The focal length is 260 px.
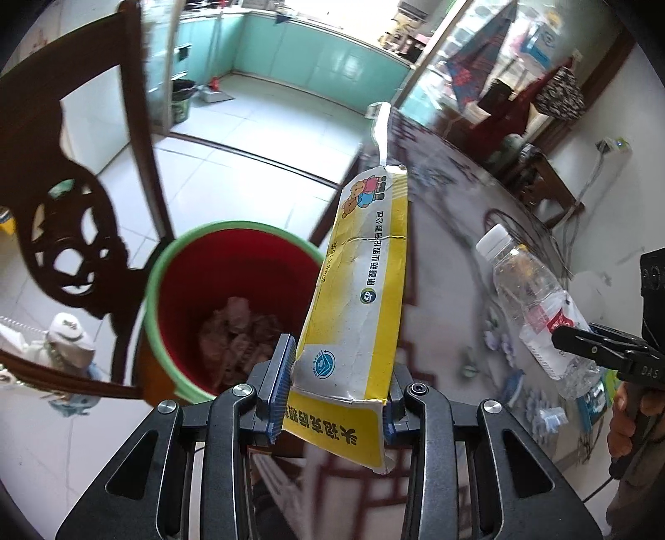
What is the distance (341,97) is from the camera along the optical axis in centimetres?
211.8

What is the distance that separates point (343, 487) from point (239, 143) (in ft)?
5.47

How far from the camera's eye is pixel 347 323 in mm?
93

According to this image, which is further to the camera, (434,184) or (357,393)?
(434,184)

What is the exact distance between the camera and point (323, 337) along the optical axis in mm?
98

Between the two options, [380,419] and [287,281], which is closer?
[380,419]

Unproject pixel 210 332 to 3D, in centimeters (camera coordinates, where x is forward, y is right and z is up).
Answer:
(38.2, -19.2, -9.8)

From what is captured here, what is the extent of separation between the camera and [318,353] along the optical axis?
9.5 centimetres

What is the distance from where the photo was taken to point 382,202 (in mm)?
116

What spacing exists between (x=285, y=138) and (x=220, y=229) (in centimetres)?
151.8

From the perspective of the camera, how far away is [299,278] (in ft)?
1.28

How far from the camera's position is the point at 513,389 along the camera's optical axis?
0.27 m

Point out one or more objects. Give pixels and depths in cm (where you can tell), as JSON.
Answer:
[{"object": "long yellow-and-white carton", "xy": [357, 315], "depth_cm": 9.3}, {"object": "dark carved wooden chair", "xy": [62, 216]}, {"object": "clear water bottle", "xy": [536, 307]}]

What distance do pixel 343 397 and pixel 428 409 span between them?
0.092 feet

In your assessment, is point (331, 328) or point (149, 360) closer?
point (331, 328)

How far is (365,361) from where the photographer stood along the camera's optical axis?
0.08 metres

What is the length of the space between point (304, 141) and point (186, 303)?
1598 mm

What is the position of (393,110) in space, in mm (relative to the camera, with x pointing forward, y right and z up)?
(575, 179, 442)
